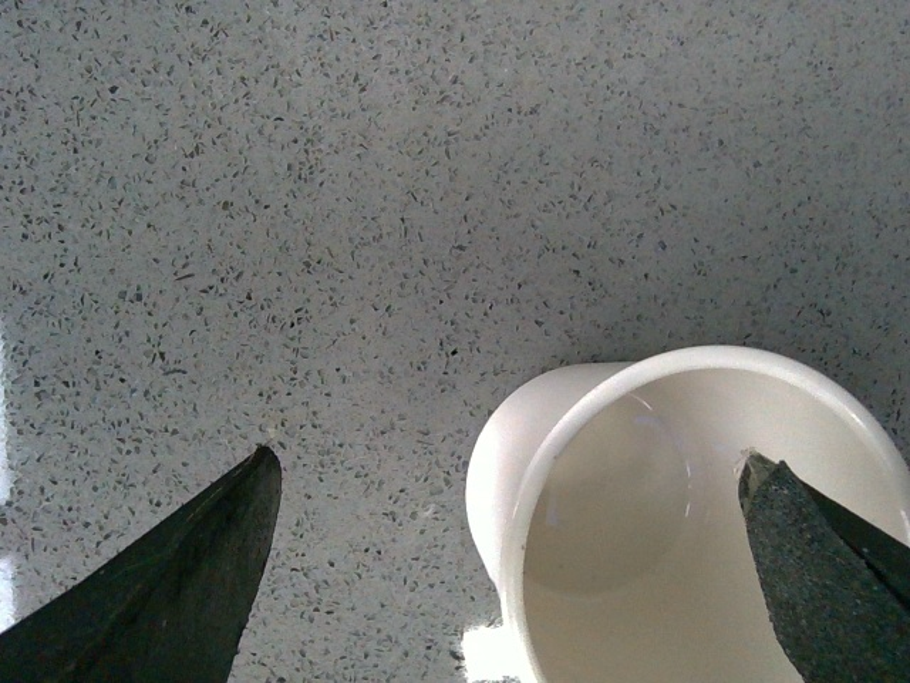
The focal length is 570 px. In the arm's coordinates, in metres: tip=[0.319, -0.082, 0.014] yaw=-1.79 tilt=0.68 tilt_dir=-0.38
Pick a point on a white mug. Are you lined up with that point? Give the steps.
White mug: at (607, 527)
Going straight down, the gripper lands at: (439, 450)
Error right in the image ~ 0.059 m
Error up in the image ~ -0.026 m
Image right, in the arm's axes = (cos(yaw), sin(yaw)) = (cos(-1.79), sin(-1.79)) = (-0.217, -0.976)
Image up, in the arm's axes = (-sin(yaw), cos(yaw)) = (0.976, -0.217)
Move = error right * image right + error up * image up = 0.059 * (-0.217, -0.976) + (-0.026) * (0.976, -0.217) = (-0.038, -0.052) m
New position = tip + move = (0.319, -0.082) + (-0.038, -0.052) = (0.281, -0.134) m
Length of the move = sqrt((-0.038)**2 + (-0.052)**2) = 0.064 m
Lined up (within 0.02 m)? 0.064 >= 0.02, so no
